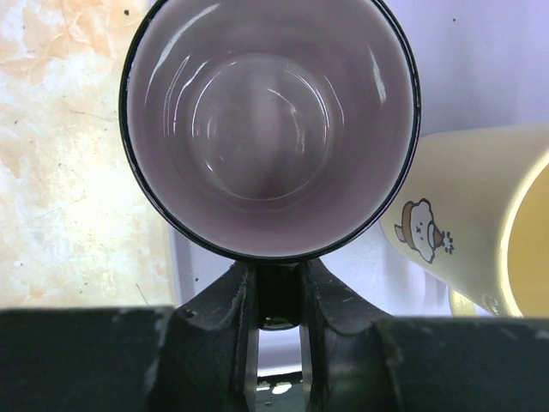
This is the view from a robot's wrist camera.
Q1. camera to the spot at pixel x=9, y=199 longer than camera to the spot at pixel x=295, y=39?
A1. Yes

Q2. camera to the spot at pixel x=415, y=209 longer than camera to the spot at pixel x=474, y=65?
A2. No

Q3. camera to the spot at pixel x=291, y=300 longer than camera to the spot at pixel x=99, y=259?
A3. No

Q4. I want to know how far the spot at pixel x=224, y=267 is from the camera. I need it in cm. Just the number.
A4. 19.2

